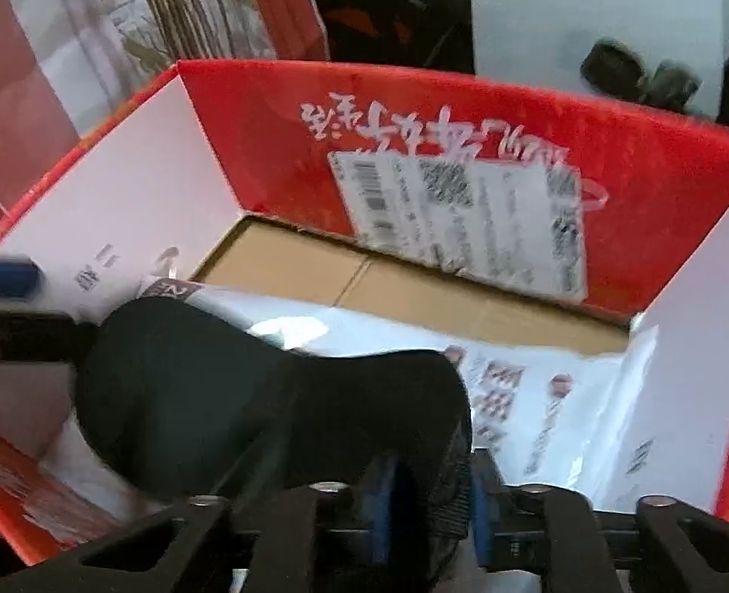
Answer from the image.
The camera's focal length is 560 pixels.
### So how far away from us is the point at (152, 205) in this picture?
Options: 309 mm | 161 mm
309 mm

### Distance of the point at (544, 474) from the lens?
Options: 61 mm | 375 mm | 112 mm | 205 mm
205 mm

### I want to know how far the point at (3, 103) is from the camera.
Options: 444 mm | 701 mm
444 mm

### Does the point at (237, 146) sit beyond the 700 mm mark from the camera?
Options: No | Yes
No

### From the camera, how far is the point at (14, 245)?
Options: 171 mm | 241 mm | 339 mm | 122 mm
241 mm

